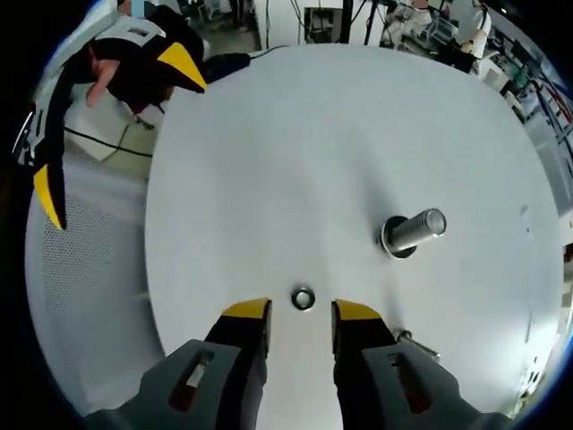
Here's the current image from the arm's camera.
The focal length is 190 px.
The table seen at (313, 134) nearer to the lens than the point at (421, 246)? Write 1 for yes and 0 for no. 0
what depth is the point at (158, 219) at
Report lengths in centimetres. Its depth is about 16.4 cm.
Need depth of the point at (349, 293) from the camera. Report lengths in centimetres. 13.8 cm.
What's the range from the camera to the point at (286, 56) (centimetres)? 23.6 cm from the camera.
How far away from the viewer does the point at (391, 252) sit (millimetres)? It's about 128 mm away.
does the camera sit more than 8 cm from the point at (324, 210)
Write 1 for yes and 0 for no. 1
